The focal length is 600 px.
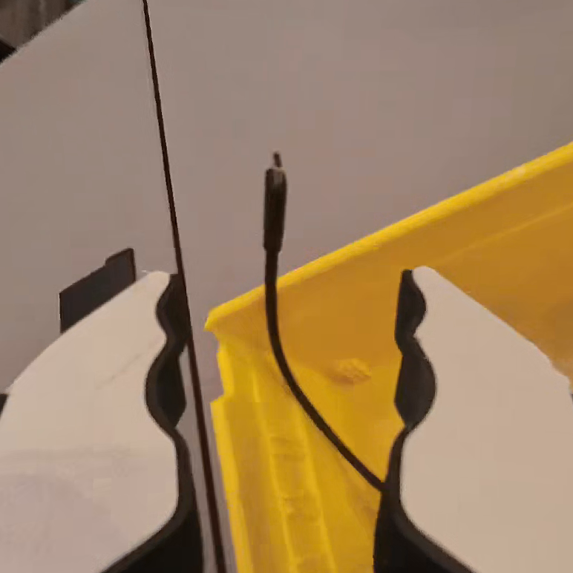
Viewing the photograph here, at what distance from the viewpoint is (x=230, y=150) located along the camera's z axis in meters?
0.404

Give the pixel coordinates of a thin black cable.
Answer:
(277,220)

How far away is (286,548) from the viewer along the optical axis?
0.692 ft

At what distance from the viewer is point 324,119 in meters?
0.373

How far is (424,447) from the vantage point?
0.262 feet

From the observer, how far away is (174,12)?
1.574 feet

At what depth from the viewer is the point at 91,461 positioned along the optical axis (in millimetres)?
78

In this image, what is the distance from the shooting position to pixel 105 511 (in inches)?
2.80
